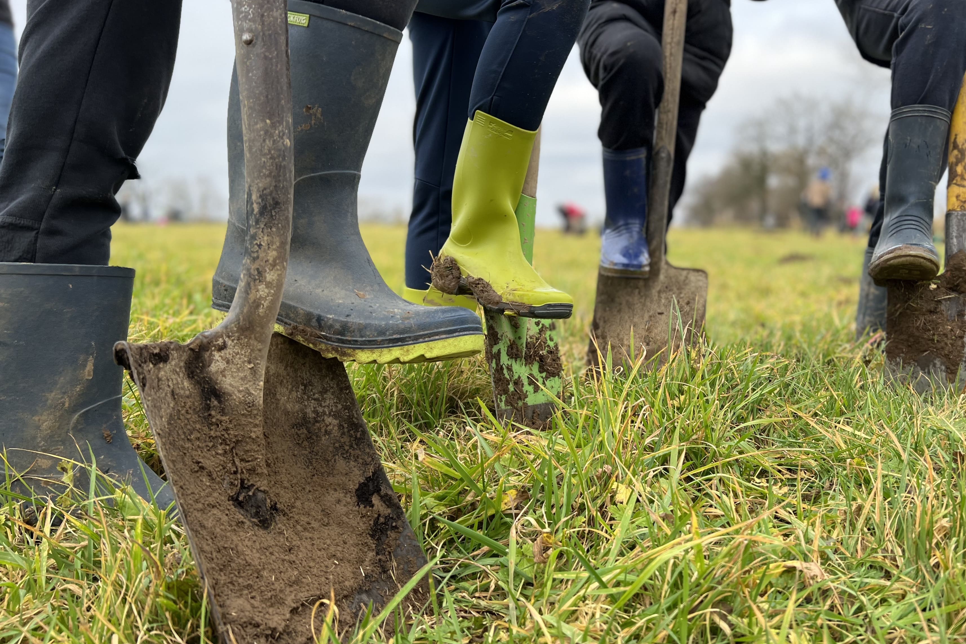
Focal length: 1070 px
Prompt: Quick one: is the green rubber boot near <493, 227> under 0.1m wide? True or false?
Response: True.

Prompt: What is the distance between the black wellington boot near <328, 204> and the green rubber boot near <493, 227>, measured point to point, in m? Digits only.
Response: 0.32

Prompt: Does the black wellington boot near <328, 204> or the shovel near <666, 285> sit farther from the camera?
Response: shovel

